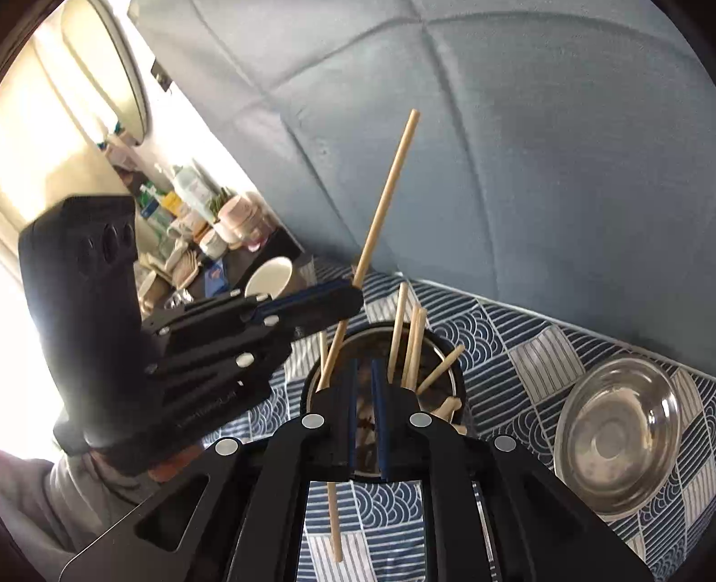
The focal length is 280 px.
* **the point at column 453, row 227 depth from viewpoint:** 268mm
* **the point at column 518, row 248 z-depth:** 232mm
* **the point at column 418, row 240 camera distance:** 323mm
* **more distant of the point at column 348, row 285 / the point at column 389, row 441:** the point at column 348, row 285
